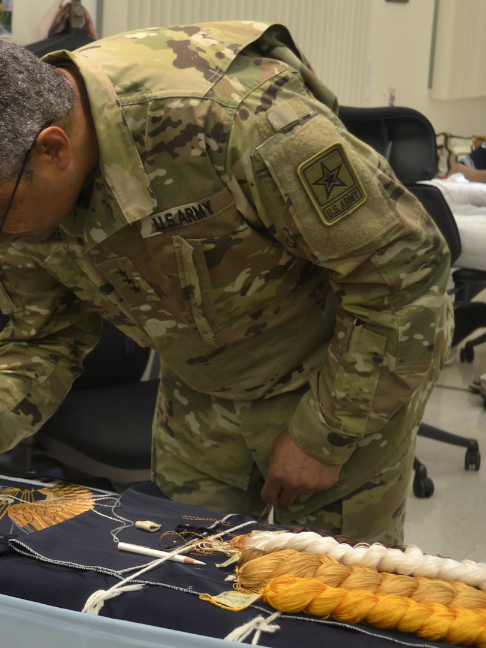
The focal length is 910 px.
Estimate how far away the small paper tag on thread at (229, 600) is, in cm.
88.8
